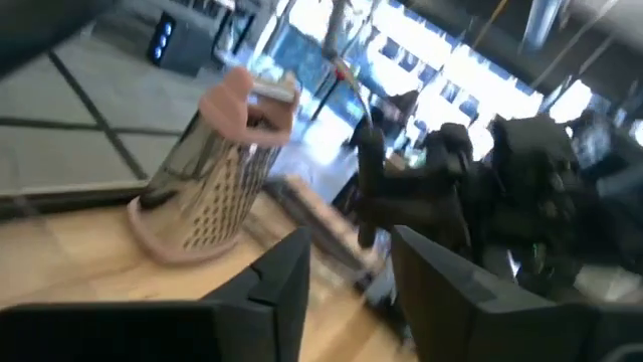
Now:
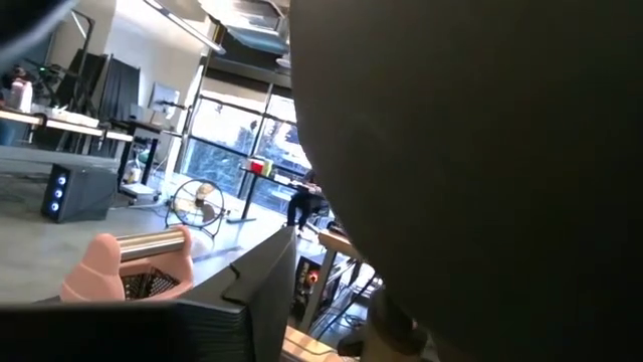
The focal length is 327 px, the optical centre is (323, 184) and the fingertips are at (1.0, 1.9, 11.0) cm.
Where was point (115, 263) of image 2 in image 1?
[246, 93]
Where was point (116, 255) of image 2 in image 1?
[249, 86]
